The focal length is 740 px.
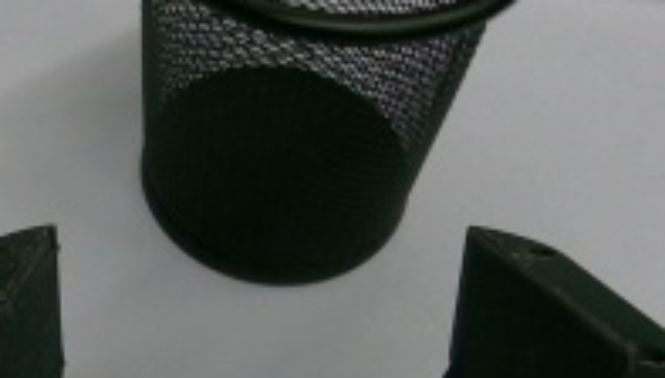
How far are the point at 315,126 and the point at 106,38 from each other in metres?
0.126

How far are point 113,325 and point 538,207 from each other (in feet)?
0.450

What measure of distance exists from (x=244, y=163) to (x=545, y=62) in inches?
5.93

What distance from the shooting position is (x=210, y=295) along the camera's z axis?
0.204m

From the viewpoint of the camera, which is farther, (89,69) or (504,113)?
(504,113)

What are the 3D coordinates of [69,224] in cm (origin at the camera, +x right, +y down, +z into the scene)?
(-7.9, 1.0, 20.9)

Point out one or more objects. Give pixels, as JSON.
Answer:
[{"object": "black mesh cup", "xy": [325, 42]}]

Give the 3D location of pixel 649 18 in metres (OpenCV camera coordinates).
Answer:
(0.119, -0.065, 0.313)

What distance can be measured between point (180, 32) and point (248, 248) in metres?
0.066

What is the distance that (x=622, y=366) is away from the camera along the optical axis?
0.249 feet

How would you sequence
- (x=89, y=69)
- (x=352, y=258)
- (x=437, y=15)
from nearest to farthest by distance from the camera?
(x=437, y=15) → (x=352, y=258) → (x=89, y=69)

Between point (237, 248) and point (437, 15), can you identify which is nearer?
point (437, 15)

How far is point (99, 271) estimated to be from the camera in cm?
20.1

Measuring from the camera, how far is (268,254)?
0.662 feet

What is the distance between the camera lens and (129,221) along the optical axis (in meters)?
0.214

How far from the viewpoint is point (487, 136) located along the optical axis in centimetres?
26.0

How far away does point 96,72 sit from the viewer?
0.812 feet

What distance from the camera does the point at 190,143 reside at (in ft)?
0.597
